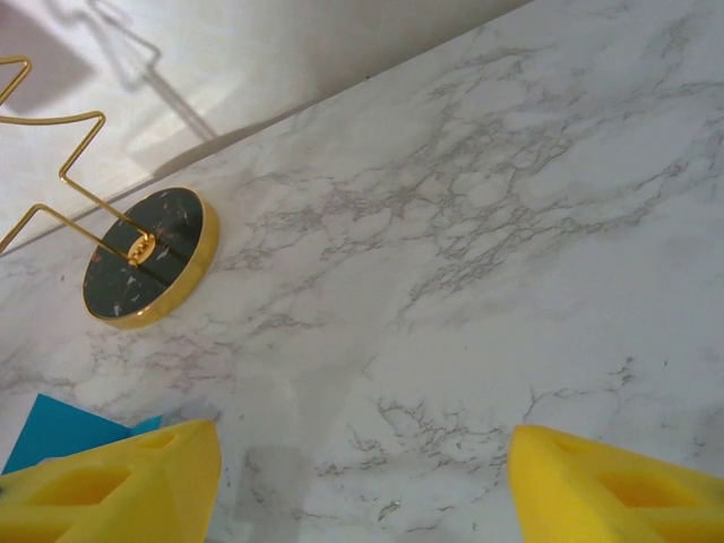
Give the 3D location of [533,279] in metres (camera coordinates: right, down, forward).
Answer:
(0.110, 0.003, 0.284)

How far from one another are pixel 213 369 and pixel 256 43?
305mm

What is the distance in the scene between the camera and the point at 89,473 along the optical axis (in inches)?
2.79

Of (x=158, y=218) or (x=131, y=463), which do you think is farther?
(x=158, y=218)

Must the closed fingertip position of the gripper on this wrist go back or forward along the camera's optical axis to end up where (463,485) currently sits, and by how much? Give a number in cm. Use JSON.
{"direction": "forward", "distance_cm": 15.0}

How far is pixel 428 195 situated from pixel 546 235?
98mm

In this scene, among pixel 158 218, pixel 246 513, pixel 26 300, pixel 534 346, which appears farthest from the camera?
pixel 26 300

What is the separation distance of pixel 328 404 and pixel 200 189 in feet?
0.984

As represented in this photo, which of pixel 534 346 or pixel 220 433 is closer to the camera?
pixel 534 346

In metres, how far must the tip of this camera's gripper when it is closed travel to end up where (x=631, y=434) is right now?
0.194

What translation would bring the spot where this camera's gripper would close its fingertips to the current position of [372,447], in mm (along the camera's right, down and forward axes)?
(6, 70, 180)

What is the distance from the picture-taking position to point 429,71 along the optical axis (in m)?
0.425

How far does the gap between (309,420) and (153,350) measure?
179 mm

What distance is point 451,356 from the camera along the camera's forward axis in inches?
11.07

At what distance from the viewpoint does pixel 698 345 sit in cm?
23.1

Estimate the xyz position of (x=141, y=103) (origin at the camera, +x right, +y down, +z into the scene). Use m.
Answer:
(-0.227, -0.178, 0.457)

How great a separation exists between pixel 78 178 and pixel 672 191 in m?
0.587

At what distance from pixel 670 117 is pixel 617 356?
178 millimetres

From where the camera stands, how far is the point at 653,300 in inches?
9.84

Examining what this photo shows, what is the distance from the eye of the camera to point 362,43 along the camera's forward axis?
1.436 ft

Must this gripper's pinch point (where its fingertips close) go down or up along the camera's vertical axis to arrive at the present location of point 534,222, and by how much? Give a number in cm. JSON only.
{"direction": "up", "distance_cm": 7.2}

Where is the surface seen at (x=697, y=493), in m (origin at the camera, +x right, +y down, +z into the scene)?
(0.048, 0.031, 0.064)

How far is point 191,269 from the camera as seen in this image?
15.87 inches

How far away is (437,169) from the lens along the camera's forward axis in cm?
36.2

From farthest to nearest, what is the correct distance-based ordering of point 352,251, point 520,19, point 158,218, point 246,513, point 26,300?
point 26,300, point 158,218, point 520,19, point 352,251, point 246,513

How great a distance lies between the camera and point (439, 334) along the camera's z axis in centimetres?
29.2
